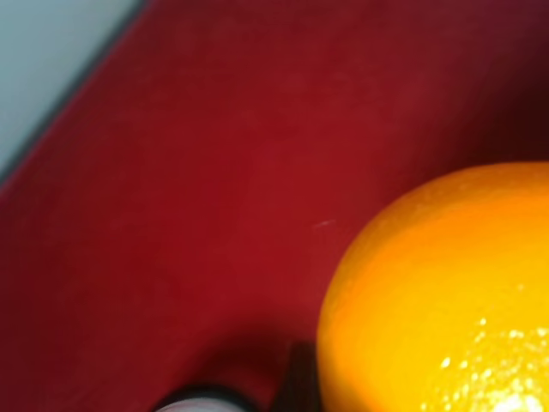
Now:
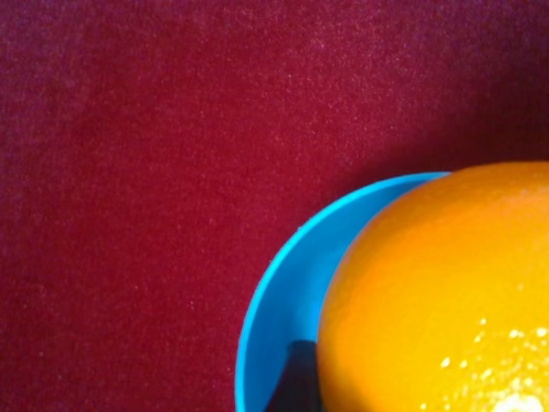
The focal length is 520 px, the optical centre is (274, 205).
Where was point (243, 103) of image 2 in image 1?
out of view
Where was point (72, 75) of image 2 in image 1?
out of view
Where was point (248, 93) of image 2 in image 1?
out of view
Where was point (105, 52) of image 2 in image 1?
out of view
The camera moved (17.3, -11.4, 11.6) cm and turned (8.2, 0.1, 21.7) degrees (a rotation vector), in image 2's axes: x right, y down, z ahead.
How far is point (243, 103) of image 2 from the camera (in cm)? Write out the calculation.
Same point in image 1: out of view, so can't triangulate
Depth ~ 21.7 cm
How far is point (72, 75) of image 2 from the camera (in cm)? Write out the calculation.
Same point in image 1: out of view, so can't triangulate
Depth ~ 22.1 cm
